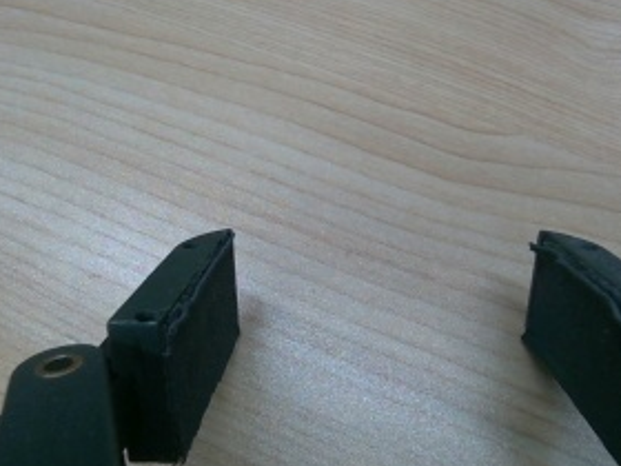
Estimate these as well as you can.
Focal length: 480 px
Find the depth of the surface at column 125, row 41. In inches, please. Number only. 6.2
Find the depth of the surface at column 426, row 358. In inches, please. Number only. 4.0
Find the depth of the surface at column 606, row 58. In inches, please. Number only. 5.6
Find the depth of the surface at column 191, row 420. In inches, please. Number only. 2.8
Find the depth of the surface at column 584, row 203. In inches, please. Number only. 4.6
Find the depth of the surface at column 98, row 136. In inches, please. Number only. 5.4
